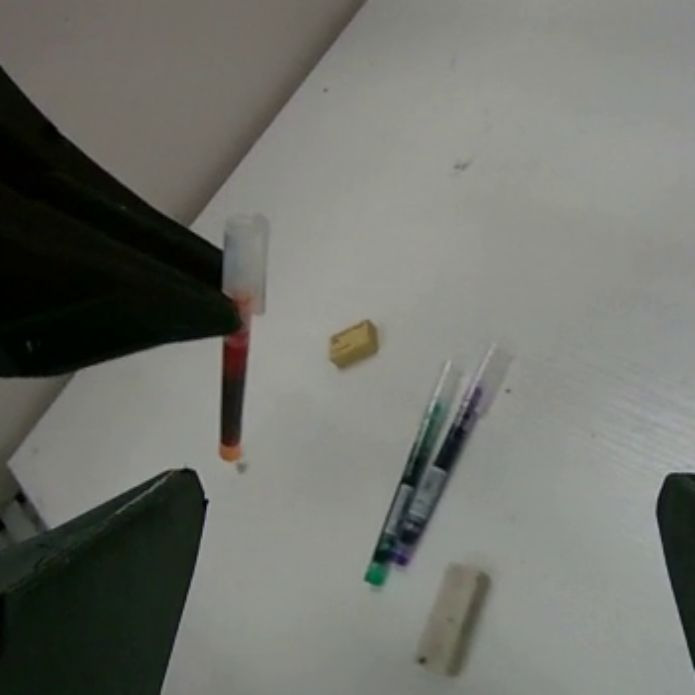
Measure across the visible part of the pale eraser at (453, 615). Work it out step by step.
Real size: about 5.3 cm
Opposite edges: (435, 671), (470, 567)
Apparent size = sqrt((470 - 435)^2 + (671 - 567)^2) = 110 px
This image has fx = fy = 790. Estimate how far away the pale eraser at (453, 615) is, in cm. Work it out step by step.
Distance from the camera = focal length * real size / apparent size = 790 * 5.3 / 110 = 38.1 cm
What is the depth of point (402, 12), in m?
0.75
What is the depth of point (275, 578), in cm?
47.6
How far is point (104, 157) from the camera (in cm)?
70.9
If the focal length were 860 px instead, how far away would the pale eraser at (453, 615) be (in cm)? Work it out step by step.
Distance from the camera = focal length * real size / apparent size = 860 * 5.3 / 110 = 41.4 cm
